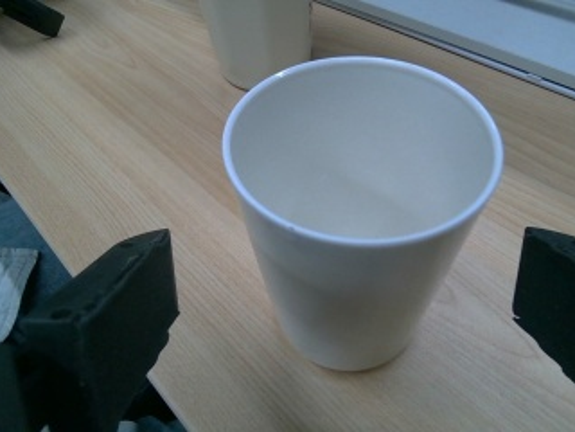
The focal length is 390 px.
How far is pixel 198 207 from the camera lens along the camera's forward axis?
0.228 metres

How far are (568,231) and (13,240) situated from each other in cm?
38.9

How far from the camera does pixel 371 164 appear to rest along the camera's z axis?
14.8 cm

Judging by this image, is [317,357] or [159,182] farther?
[159,182]

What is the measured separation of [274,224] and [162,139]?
8.06 inches

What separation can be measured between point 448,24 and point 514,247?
0.655 feet

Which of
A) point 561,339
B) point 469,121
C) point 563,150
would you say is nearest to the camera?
point 561,339

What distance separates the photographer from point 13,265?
0.303 metres

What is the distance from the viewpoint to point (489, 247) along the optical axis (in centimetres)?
19.6

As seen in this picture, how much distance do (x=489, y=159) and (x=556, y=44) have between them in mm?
257

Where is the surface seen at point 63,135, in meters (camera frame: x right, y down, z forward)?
(-0.155, -0.056, 0.280)

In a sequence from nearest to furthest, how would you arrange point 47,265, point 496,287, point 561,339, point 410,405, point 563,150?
point 561,339 → point 410,405 → point 496,287 → point 563,150 → point 47,265

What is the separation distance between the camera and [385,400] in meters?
0.157

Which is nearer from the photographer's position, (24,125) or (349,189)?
(349,189)

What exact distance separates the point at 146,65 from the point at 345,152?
25.2 centimetres

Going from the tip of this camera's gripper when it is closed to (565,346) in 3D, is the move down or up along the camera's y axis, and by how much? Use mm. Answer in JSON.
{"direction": "down", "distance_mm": 20}

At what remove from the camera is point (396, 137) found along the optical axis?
136mm

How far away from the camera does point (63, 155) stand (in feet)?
0.878

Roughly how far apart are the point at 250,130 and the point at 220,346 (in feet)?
0.344

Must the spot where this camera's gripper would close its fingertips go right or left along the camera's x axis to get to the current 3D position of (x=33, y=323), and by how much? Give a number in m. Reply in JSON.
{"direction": "left", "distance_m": 0.053}

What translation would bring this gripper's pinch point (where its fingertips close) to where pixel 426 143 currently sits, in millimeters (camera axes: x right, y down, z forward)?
(31, -31, 16)

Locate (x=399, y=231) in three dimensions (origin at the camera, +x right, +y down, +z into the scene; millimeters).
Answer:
(47, 6, 162)

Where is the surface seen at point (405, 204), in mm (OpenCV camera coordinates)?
(47, -5, 152)

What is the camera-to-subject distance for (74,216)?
233 mm

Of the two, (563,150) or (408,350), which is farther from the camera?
(563,150)

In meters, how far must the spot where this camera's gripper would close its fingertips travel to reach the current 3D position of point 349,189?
0.050

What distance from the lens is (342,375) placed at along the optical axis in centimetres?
16.5
